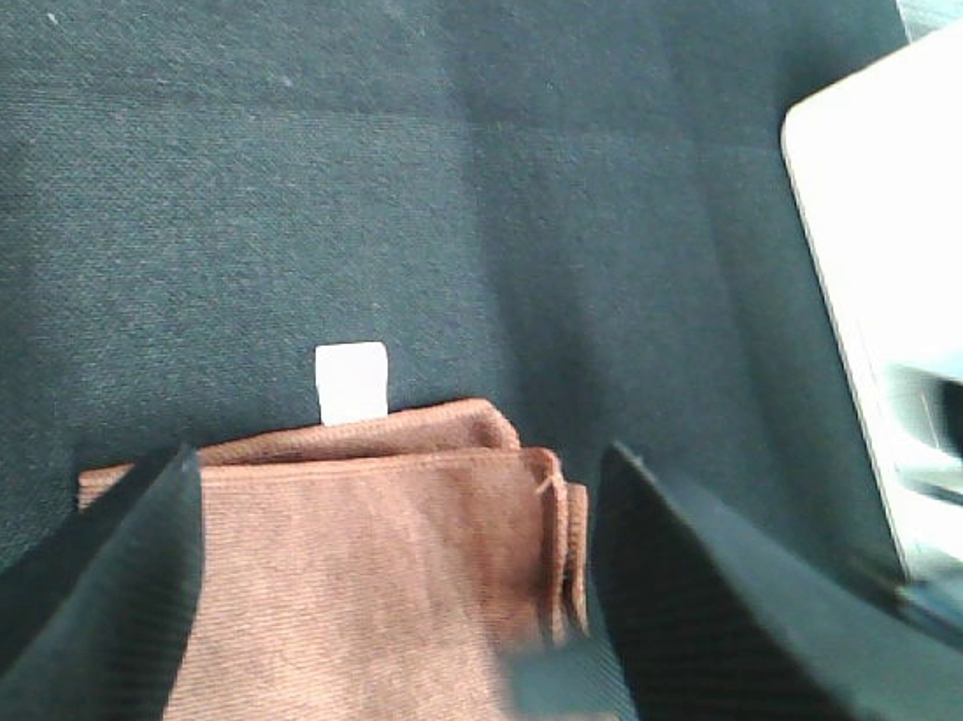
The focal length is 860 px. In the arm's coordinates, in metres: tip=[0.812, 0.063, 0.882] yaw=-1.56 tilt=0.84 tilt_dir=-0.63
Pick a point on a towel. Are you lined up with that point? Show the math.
Towel: at (367, 548)
Going straight down, the gripper lands at: (81, 511)
Error right in the image ≈ 0.091 m
Error up in the image ≈ -0.010 m
Image right, in the arm's axes = (cos(yaw), sin(yaw)) = (cos(-1.56), sin(-1.56)) = (0.011, -1.000)
Image up, in the arm's axes = (-sin(yaw), cos(yaw)) = (1.000, 0.011)
Move = error right × image right + error up × image up = 0.091 × (0.011, -1.000) + (-0.010) × (1.000, 0.011) = (-0.009, -0.091) m
Goal = tip + move = (0.812, 0.063) + (-0.009, -0.091) = (0.803, -0.028) m
Length of the move = √((-0.009)² + (-0.091)²) = 0.091 m
Lined up (within 0.02 m)? 0.091 ≥ 0.02, so no
